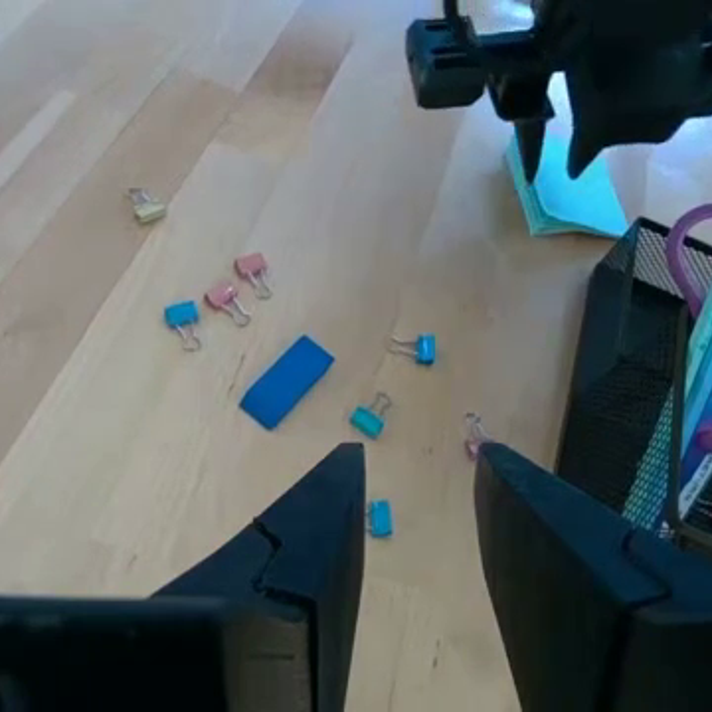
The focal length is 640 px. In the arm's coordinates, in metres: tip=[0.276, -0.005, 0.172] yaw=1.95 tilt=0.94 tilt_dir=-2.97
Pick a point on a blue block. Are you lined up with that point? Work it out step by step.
Blue block: pixel (287, 380)
Spot straight below the gripper: (259, 639)
Gap right in the picture ≈ 0.005 m
Gap up in the picture ≈ 0.115 m
Picture right, in the arm's axes = (cos(yaw), sin(yaw)) = (cos(1.95), sin(1.95)) = (-0.370, 0.929)
Picture up, in the arm's axes = (-sin(yaw), cos(yaw)) = (-0.929, -0.370)
Move = gap right × picture right + gap up × picture up = 0.005 × (-0.370, 0.929) + 0.115 × (-0.929, -0.370) = (-0.109, -0.038) m
New position = tip + move = (0.276, -0.005) + (-0.109, -0.038) = (0.167, -0.043) m
Distance to move = √((-0.109)² + (-0.038)²) = 0.115 m
Lined up (within 0.02 m)? 0.115 ≥ 0.02, so no
